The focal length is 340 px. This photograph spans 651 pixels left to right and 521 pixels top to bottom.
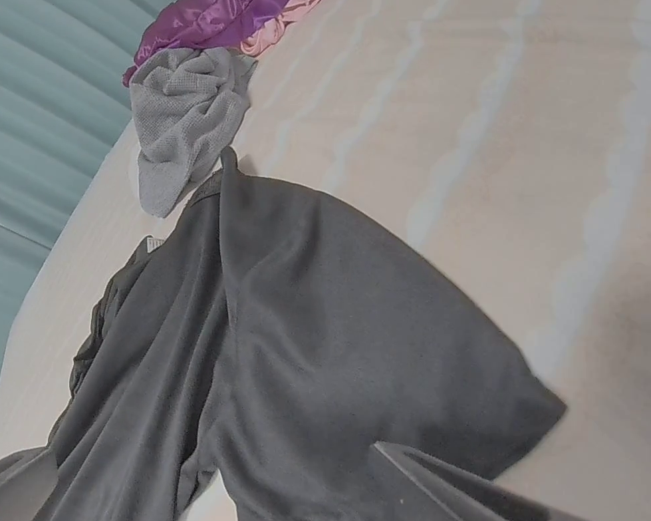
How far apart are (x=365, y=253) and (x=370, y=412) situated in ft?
0.258

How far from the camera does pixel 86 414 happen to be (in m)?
0.245

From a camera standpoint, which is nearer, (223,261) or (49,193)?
(223,261)

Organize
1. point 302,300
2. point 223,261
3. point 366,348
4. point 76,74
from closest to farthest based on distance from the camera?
point 366,348, point 302,300, point 223,261, point 76,74

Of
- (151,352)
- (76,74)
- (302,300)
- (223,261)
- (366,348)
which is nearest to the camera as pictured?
(366,348)

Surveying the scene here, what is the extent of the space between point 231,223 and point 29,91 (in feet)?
4.932

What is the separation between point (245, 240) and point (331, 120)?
0.114m

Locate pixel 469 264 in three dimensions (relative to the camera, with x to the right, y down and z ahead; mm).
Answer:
(62, 1, 152)

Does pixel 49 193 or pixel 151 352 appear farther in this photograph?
pixel 49 193

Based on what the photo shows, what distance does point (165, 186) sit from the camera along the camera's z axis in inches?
14.01

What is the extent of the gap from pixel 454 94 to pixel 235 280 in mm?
171

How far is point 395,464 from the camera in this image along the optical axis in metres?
0.083

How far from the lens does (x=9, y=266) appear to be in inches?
47.23

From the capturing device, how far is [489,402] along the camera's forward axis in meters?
0.119

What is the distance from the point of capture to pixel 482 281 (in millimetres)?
146

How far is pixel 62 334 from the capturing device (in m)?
0.457

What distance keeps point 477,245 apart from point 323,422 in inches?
3.99

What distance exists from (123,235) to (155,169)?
0.152 m

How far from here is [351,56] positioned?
284mm

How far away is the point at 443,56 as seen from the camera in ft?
0.706

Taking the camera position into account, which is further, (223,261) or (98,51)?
(98,51)

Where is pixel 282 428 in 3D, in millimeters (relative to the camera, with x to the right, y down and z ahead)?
(-17, 79, 153)

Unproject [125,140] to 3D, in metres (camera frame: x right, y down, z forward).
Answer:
(-0.572, -0.374, 0.882)
